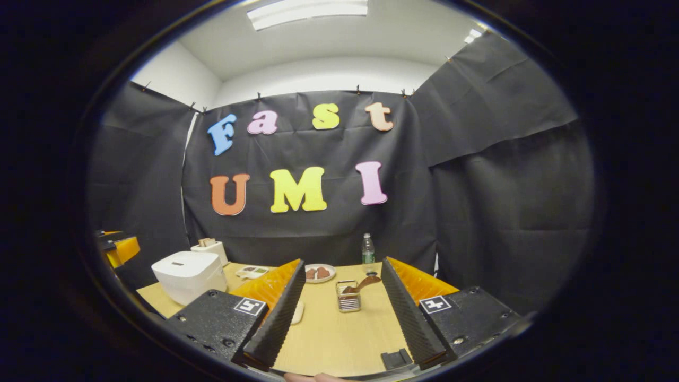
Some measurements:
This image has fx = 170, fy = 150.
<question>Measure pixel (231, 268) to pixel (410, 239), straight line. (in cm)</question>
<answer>111.8 cm</answer>
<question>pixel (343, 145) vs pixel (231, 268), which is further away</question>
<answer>Pixel (343, 145)</answer>
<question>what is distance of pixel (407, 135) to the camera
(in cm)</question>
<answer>110.1 cm</answer>
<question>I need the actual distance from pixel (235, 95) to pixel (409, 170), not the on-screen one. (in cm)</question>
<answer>182.1 cm</answer>
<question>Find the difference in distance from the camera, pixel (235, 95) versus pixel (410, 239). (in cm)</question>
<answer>19.1 cm</answer>
